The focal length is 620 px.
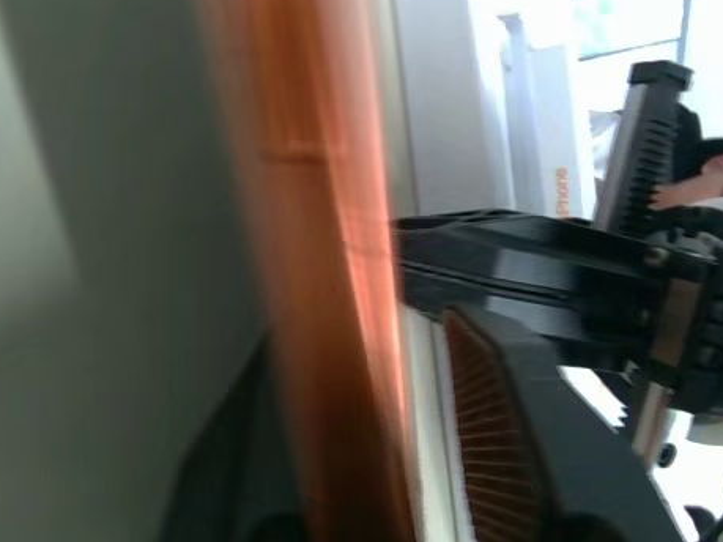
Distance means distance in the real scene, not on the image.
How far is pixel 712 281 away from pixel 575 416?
8.4 cm

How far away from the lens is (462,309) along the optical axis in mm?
92

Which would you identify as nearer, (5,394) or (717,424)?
(5,394)

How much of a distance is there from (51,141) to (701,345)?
0.13m

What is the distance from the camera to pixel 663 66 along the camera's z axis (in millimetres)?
158

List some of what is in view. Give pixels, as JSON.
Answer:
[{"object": "phone", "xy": [331, 361]}]

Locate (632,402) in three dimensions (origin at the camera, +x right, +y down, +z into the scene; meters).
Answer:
(0.064, 0.031, 0.150)

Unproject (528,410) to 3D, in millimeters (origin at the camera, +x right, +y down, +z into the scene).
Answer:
(18, 15, 68)

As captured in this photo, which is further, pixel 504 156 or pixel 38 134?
pixel 504 156

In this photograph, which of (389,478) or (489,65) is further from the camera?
(489,65)

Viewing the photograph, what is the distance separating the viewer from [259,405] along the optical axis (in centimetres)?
6.7

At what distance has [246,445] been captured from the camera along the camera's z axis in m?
0.06

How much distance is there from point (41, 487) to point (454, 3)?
15.7cm

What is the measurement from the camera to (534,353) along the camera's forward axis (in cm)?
7.7

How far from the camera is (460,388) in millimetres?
91

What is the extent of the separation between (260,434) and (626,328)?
0.11 meters

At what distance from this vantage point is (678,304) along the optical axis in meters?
0.14

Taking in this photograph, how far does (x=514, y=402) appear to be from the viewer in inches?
2.72
